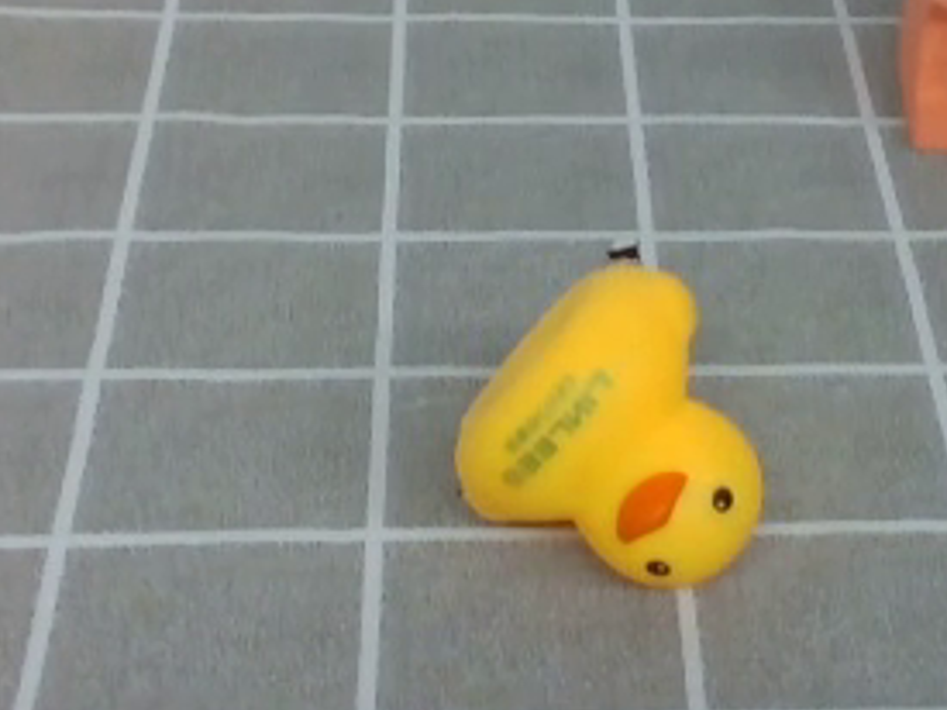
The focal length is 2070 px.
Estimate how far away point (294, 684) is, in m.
0.319
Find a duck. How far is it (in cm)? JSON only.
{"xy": [607, 446], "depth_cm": 33.0}
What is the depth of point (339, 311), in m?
0.387
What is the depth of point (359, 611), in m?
0.331
